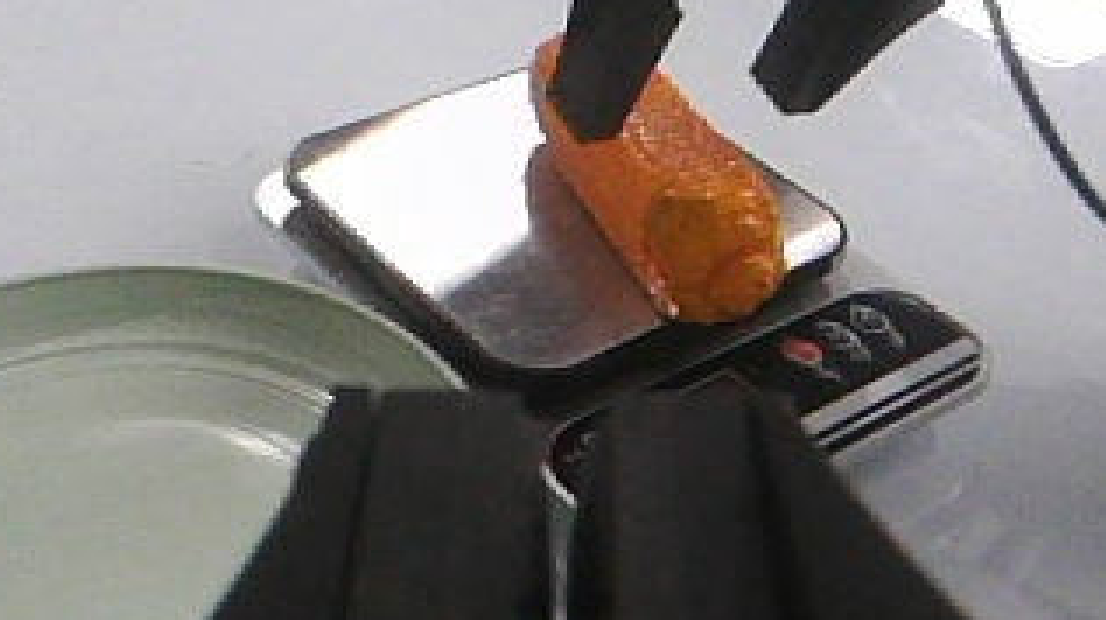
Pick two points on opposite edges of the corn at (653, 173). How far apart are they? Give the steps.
Physical span: about 4.4 cm
Edge pixels: (592, 219), (713, 130)
Span in the image = sqrt((713 - 592)^2 + (219 - 130)^2) = 150 px
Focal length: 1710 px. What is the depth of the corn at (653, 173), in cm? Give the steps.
Depth = focal length * physical span / span in the image = 1710 * 4.4 / 150 = 50.2 cm
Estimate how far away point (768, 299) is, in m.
0.518
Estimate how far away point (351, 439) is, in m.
0.102
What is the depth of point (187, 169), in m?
0.607
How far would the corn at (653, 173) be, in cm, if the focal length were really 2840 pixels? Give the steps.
Depth = focal length * physical span / span in the image = 2840 * 4.4 / 150 = 83.3 cm
